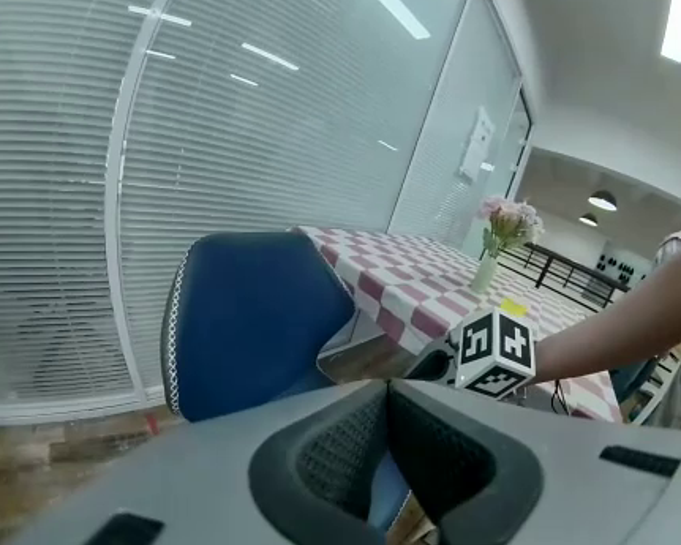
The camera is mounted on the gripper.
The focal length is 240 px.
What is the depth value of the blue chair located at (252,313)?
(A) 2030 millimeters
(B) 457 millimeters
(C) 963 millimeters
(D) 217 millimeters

(B) 457 millimeters

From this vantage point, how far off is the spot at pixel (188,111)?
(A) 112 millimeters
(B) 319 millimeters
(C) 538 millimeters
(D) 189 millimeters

(C) 538 millimeters

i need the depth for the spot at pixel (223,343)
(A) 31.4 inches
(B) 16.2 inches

(B) 16.2 inches

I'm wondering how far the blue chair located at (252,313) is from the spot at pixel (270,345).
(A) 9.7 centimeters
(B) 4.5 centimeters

(A) 9.7 centimeters

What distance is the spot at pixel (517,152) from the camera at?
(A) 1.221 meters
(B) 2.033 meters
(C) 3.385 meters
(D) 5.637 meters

(B) 2.033 meters

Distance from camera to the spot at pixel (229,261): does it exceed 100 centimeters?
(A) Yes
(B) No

(B) No

